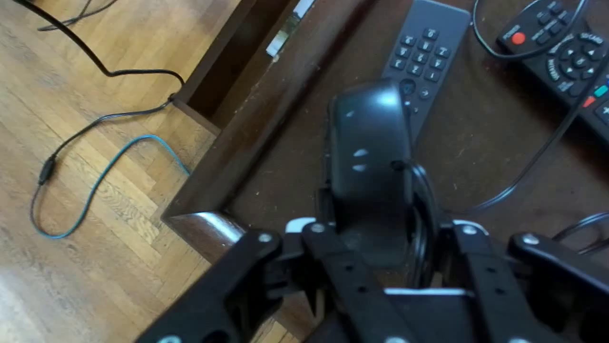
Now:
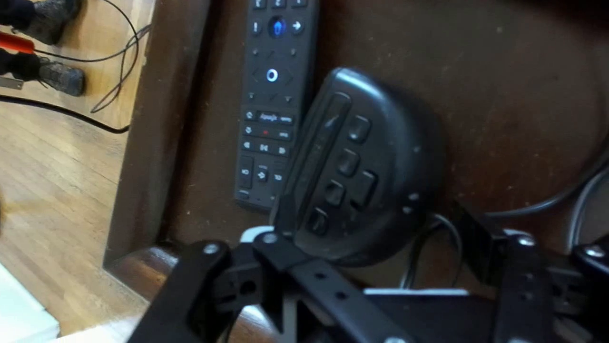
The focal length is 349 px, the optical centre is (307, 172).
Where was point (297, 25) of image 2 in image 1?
[425, 92]
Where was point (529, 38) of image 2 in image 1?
[563, 162]
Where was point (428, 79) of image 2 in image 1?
[494, 162]
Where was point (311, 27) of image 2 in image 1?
[433, 99]
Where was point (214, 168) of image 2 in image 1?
[297, 165]
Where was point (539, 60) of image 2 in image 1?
[565, 177]
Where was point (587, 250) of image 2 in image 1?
on the gripper
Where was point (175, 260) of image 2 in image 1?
[236, 231]
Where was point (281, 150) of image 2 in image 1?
hidden
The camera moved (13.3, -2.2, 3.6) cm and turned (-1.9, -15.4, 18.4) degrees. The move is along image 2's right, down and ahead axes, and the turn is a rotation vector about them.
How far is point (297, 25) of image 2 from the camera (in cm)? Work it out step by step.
In image 1: (425, 92)
Lens distortion: small
Without the rotation = (425, 92) rotated by (1.9, 15.4, -18.4) degrees = (503, 14)
Shift in x = 503 - 297 = 206 px
Pixels from centre = 503 - 307 = 196 px
Depth = (focal length * move right - pixels from centre * move ahead) / shift = (349 * 13.3 - 196 * 3.6) / 206 = (4641.7 - 705.6) / 206 = 3936.1 / 206 = 19.1 cm
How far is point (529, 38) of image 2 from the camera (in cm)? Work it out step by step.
In image 1: (563, 162)
Lens distortion: small
Without the rotation = (563, 162) rotated by (1.9, 15.4, -18.4) degrees = (723, 23)
Shift in x = 723 - 529 = 194 px
Pixels from centre = 723 - 307 = 416 px
Depth = (focal length * move right - pixels from centre * move ahead) / shift = (349 * 13.3 - 416 * 3.6) / 194 = (4641.7 - 1497.6) / 194 = 3144.1 / 194 = 16.2 cm
